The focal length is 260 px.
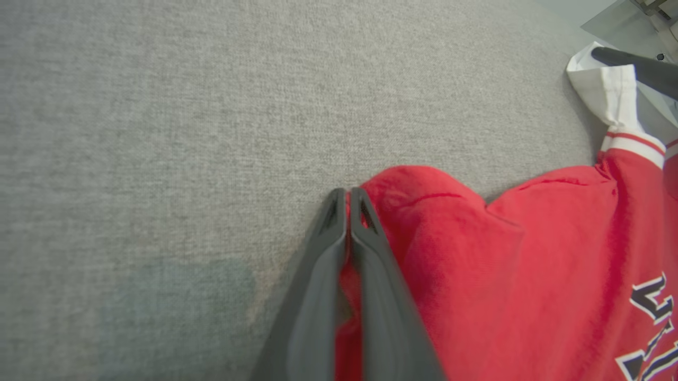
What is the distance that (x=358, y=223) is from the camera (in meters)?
0.083

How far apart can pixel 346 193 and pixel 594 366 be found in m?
0.151

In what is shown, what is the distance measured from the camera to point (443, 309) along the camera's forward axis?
7.2 centimetres

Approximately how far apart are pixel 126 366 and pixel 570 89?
308mm

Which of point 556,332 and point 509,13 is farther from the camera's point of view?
point 509,13

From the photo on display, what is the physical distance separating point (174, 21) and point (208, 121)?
0.044 meters

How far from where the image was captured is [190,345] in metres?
0.071

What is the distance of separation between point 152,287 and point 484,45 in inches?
8.74

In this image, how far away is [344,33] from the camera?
125 mm

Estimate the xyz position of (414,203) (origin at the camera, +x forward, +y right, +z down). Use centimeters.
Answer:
(8.8, 2.6, 0.7)

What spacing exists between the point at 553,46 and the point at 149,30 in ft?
1.031

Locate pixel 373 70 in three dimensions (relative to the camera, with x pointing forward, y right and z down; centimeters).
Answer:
(12.3, 1.6, -5.4)

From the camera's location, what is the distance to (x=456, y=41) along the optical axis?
0.161 m

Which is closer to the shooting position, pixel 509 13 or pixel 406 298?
pixel 406 298

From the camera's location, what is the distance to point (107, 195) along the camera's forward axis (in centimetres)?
7.2

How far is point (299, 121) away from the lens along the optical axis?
0.330 ft

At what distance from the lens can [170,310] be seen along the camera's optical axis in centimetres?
7.1

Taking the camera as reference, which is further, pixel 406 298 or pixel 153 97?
pixel 153 97

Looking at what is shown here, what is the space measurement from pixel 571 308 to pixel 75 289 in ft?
0.647

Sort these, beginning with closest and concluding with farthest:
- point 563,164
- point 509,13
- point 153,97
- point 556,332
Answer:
point 153,97 → point 556,332 → point 563,164 → point 509,13

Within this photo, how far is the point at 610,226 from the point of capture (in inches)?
5.84

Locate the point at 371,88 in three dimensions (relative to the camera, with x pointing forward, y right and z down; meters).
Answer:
(0.119, 0.015, -0.043)

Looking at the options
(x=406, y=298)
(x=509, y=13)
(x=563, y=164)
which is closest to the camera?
(x=406, y=298)
